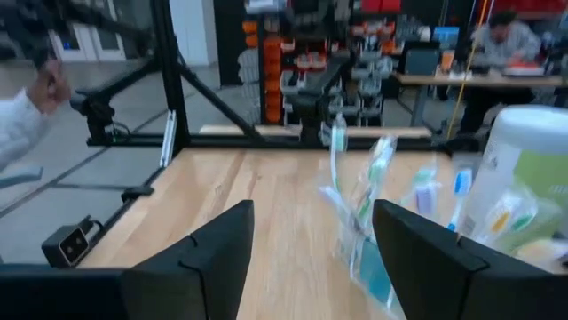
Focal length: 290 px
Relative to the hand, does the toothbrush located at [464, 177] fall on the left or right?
Right
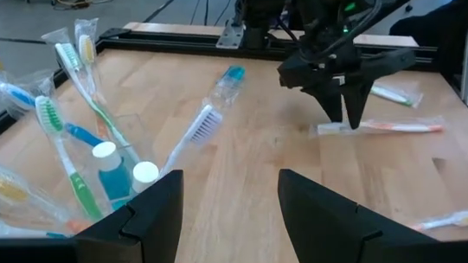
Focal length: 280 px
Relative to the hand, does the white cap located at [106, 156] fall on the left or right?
Left
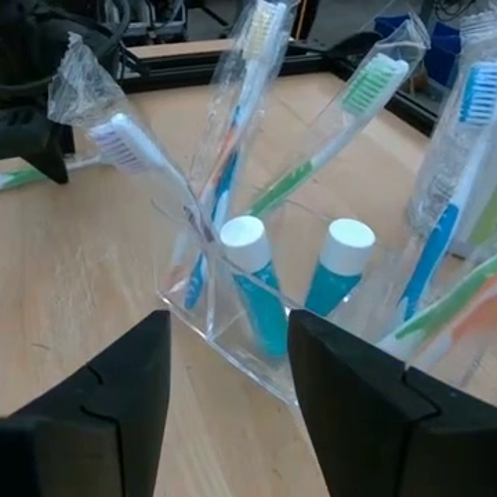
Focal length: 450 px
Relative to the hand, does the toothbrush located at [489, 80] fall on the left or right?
Right
